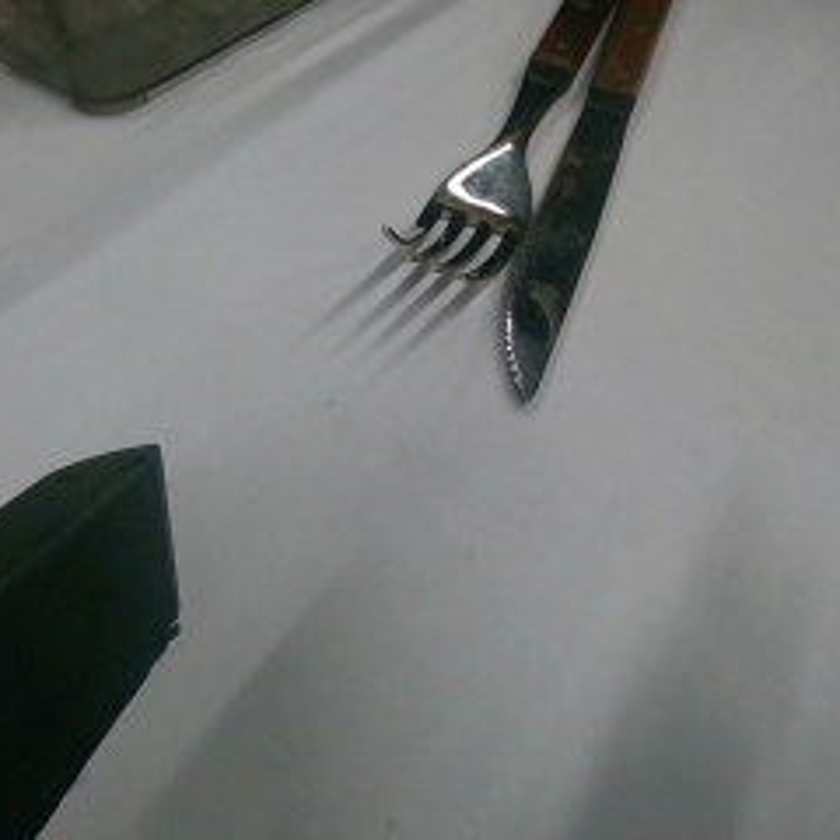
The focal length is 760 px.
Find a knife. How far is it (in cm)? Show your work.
Location: (561, 232)
Edge pixels: (551, 184), (603, 203)
Size in the image = √((603 - 551)² + (203 - 184)²) = 55 px
True size ≈ 1.4 cm
Distance = focal length × true size / size in the image = 760 × 1.4 / 55 = 19.3 cm
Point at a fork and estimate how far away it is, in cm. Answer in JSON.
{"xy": [484, 194], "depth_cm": 18.6}
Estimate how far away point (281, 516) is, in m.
0.131
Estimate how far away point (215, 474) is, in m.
0.134
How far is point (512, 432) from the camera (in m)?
0.147
